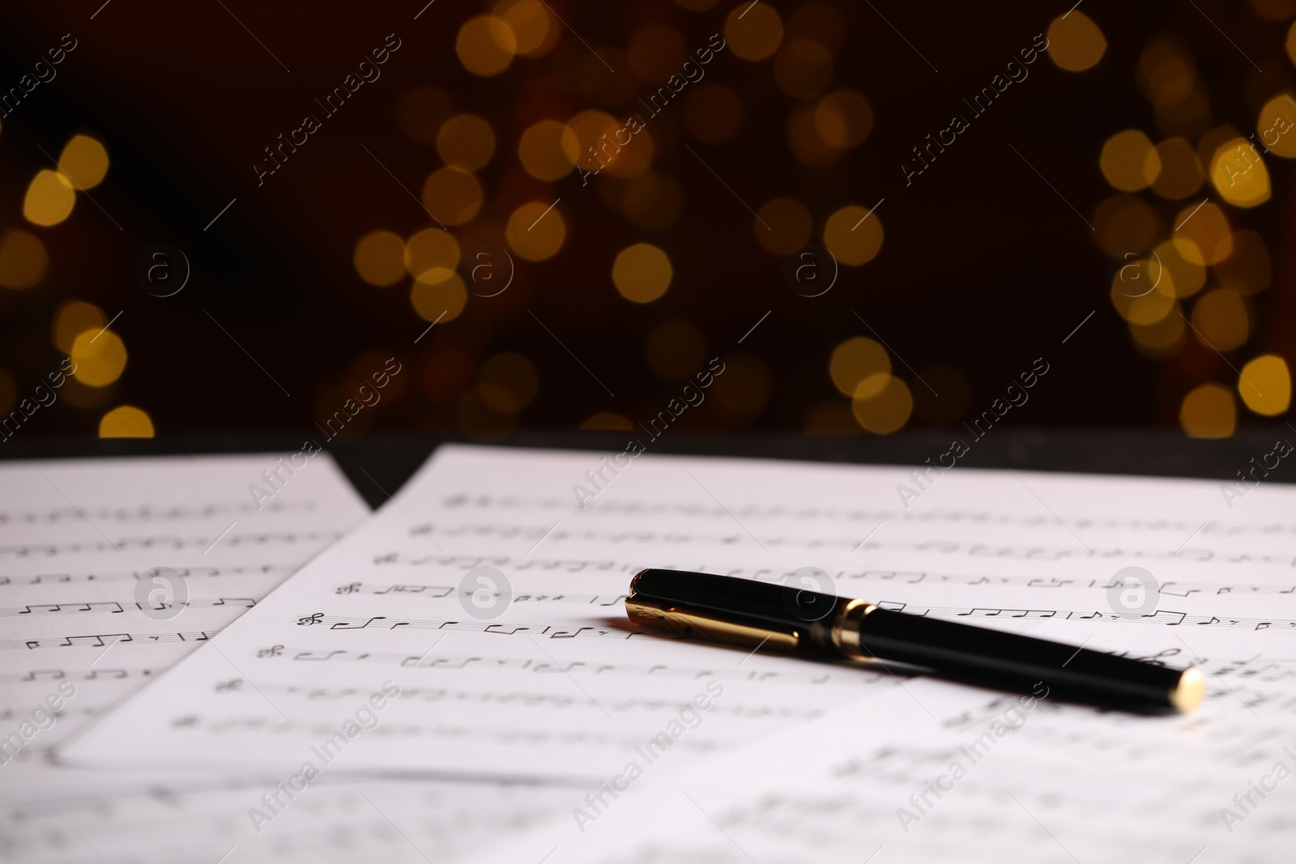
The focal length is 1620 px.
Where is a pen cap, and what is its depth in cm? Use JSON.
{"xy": [732, 610], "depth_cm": 36.9}
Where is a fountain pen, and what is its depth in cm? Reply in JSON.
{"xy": [902, 643], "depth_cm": 35.2}
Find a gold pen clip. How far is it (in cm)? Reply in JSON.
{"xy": [704, 624], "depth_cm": 37.2}
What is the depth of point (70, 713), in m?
0.34
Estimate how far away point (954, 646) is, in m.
0.35
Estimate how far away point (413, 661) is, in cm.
36.5
